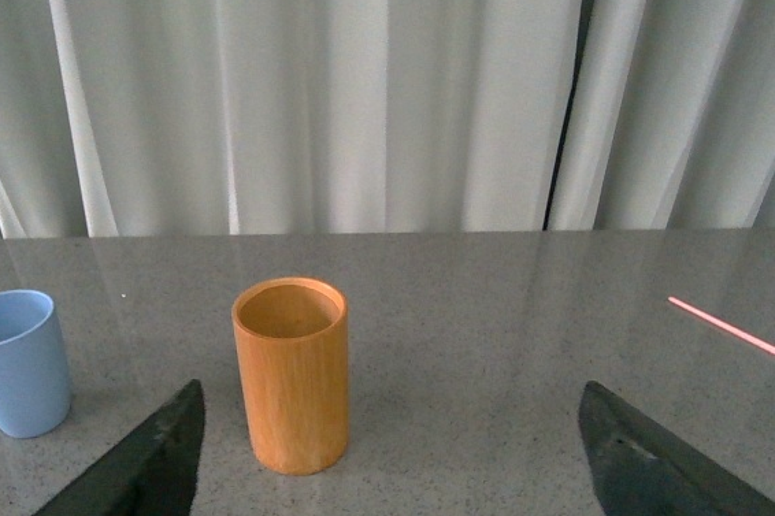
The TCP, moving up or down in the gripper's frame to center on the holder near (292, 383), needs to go 0.173m down.
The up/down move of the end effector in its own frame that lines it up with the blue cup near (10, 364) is 0.183m down.
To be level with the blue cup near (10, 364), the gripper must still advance 0.229m.
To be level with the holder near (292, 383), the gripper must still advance 0.199m.
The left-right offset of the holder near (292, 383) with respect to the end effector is 0.039m to the left.
